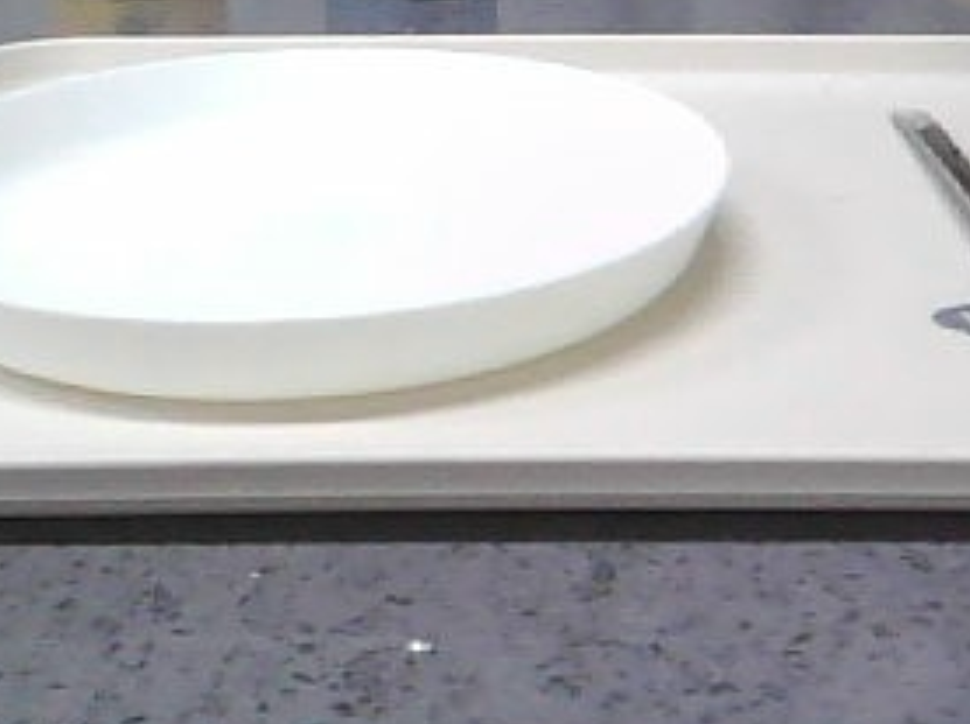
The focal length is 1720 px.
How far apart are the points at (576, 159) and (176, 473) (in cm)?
19.2
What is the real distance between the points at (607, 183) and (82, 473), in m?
0.187
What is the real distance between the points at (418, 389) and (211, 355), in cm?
3.7
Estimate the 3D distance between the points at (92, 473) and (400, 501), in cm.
4.7
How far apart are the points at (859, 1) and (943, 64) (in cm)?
32.3
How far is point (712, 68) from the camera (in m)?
0.503
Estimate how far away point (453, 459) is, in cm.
26.2
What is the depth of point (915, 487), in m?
0.262
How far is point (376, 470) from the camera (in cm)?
26.2
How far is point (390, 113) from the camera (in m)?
0.455
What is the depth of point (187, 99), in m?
0.443
